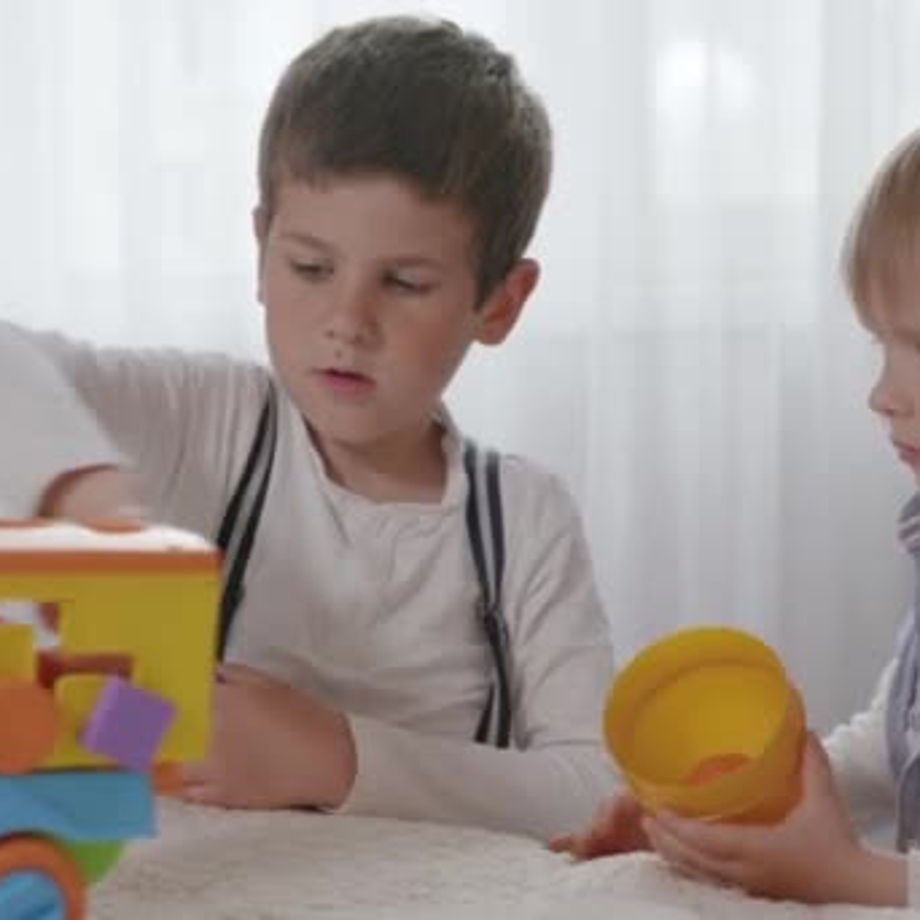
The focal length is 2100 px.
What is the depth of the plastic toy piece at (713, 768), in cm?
118.8
